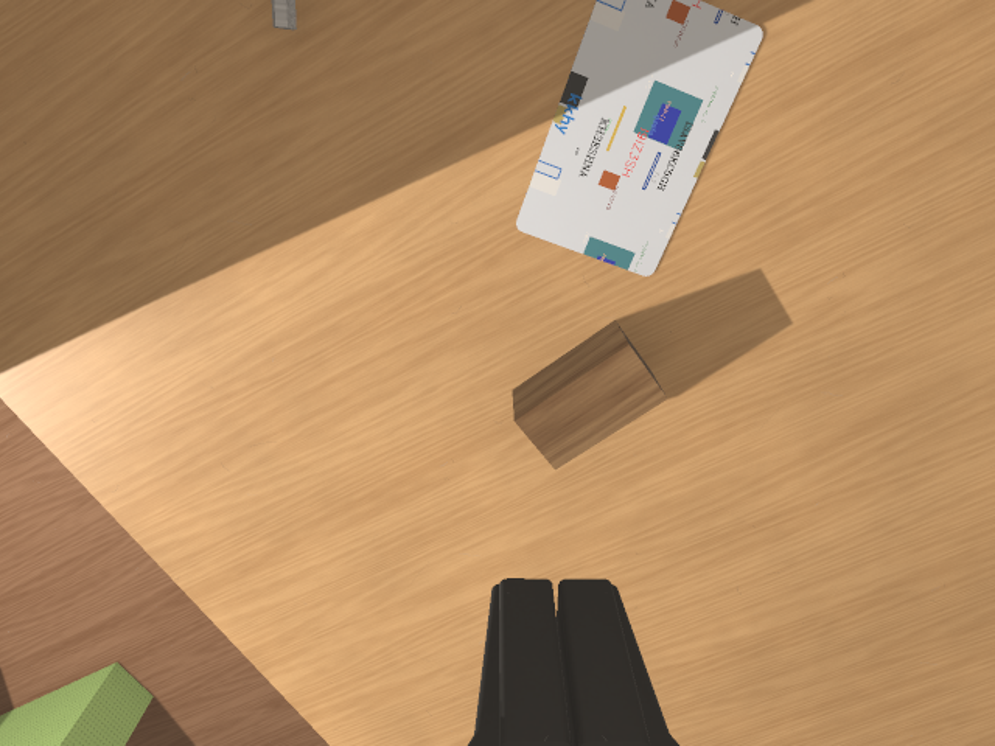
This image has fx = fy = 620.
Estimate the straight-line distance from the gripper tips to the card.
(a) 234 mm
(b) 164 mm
(b)
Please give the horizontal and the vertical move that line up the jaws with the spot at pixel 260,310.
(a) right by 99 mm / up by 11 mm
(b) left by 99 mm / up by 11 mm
(b)
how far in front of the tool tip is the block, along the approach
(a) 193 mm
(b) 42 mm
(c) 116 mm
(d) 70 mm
(c)
